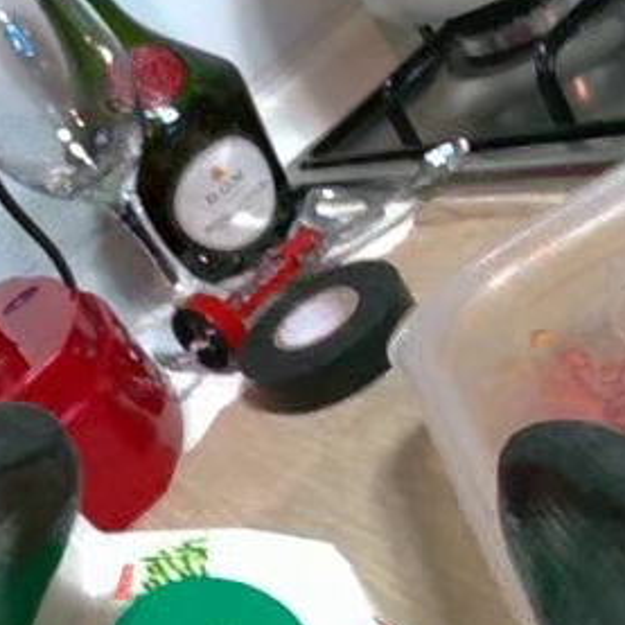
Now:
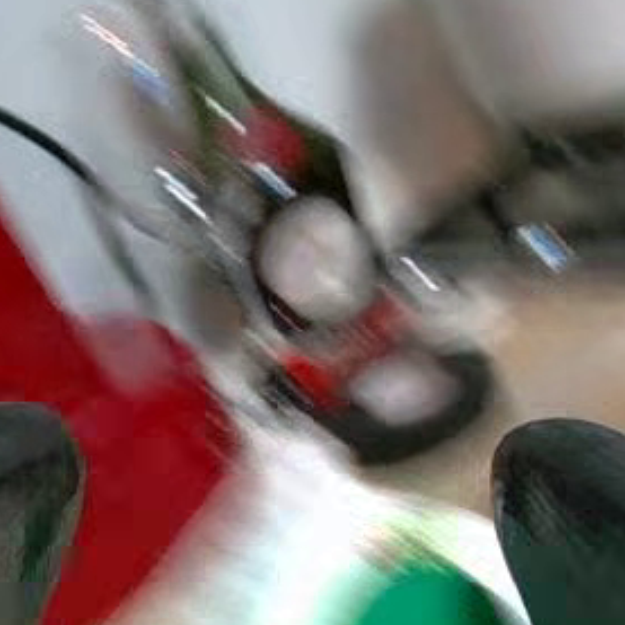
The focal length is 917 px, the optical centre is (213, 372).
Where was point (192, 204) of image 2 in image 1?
[86, 155]
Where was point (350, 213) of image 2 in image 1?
[254, 141]
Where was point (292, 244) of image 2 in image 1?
[200, 183]
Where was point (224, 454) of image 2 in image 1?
[158, 418]
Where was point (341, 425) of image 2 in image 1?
[266, 361]
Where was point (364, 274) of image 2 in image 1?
[277, 202]
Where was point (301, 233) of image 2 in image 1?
[205, 169]
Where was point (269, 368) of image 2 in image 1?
[189, 314]
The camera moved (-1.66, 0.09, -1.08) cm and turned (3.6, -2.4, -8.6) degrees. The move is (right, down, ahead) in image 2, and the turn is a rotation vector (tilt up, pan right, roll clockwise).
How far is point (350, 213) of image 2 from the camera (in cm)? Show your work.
Same point in image 1: (254, 141)
Lens distortion: small
Without the rotation = (254, 141) rotated by (-3.6, 2.4, 8.6) degrees = (321, 212)
Parallax in x = 321 - 350 = -29 px
Pixels from centre = 321 - 213 = 108 px
Depth = (focal length × move right - pixels from centre × move ahead) / parallax = (917 × (-1.66) - 108 × (-1.08)) / (-29) = (-1522.22 - (-116.64)) / (-29) = -1405.58 / (-29) = 48.5 cm
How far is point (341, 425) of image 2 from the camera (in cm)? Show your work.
Same point in image 1: (266, 361)
Lens distortion: small
Without the rotation = (266, 361) rotated by (-3.6, 2.4, 8.6) degrees = (301, 429)
Parallax in x = 301 - 341 = -40 px
Pixels from centre = 301 - 213 = 88 px
Depth = (focal length × move right - pixels from centre × move ahead) / parallax = (917 × (-1.66) - 88 × (-1.08)) / (-40) = (-1522.22 - (-95.04)) / (-40) = -1427.18 / (-40) = 35.7 cm
